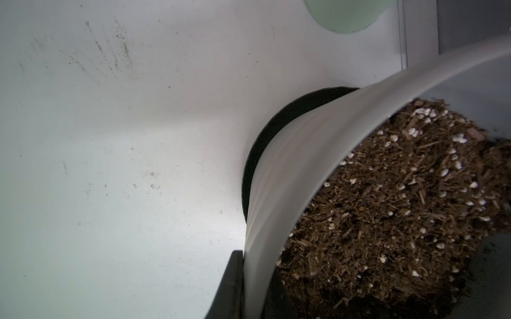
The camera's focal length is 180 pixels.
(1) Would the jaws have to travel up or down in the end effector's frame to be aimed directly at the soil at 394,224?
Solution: down
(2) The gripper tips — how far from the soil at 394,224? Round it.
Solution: 13 centimetres
